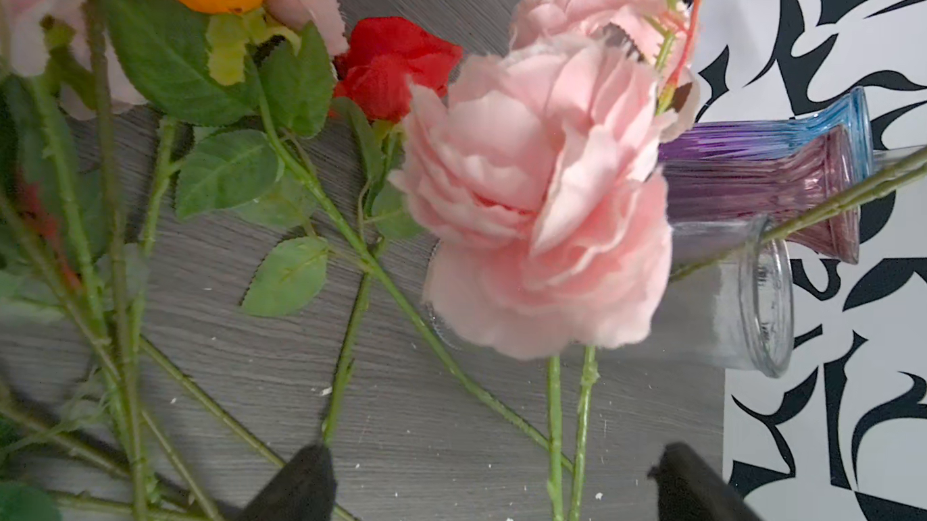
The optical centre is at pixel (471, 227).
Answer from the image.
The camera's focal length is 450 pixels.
(1) Give the big leaf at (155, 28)'s location relative to the fingertip point as (x, y, z) in centimeters; axes follow the camera with x right, y down, z forward.
Solution: [-12.5, -11.7, 7.6]
